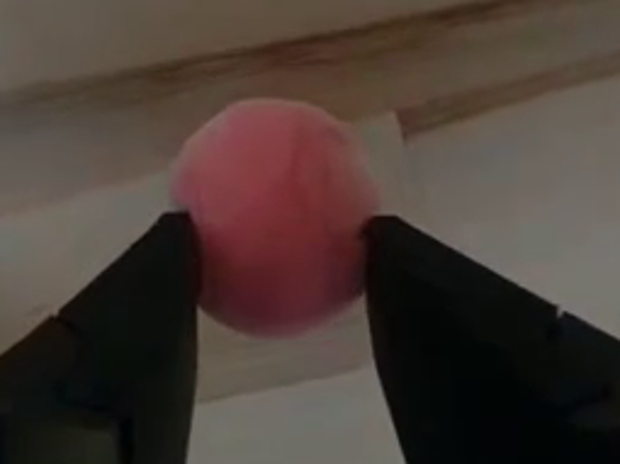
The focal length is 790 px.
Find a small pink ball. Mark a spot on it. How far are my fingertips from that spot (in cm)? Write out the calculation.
Where the fingertips would meet: at (285, 260), depth ≈ 11.0 cm
Small pink ball: at (273, 214), depth ≈ 9.6 cm
Ahead = object depth − fingertip depth = 9.6 − 11.0 = -1.4 cm
Right of the fingertips ≈ -0.3 cm
Down from the fingertips ≈ -0.8 cm
Total distance = √(ahead² + right² + down²) = √((-1.4)² + (-0.3)² + (-0.8)²) = 1.6 cm
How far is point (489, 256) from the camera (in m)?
0.13
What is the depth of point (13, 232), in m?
0.13
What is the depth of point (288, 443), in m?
0.15
